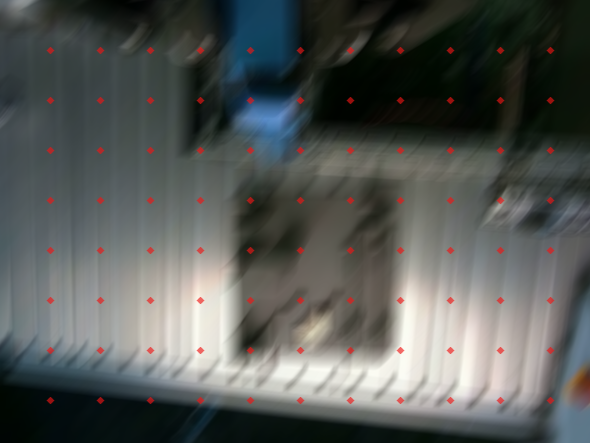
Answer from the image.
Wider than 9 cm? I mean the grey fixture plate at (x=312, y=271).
yes
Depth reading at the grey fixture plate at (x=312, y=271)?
46.6 cm
